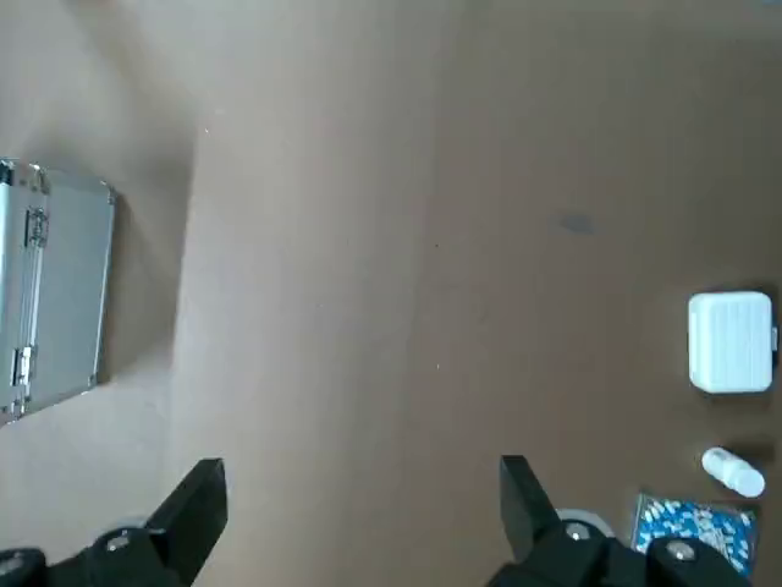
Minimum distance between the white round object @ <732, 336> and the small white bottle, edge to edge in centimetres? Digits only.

7.3

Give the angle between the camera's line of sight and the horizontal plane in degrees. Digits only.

86

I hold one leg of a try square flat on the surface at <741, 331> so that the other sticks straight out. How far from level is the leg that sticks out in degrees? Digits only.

88

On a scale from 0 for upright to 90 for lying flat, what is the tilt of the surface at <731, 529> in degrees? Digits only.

86

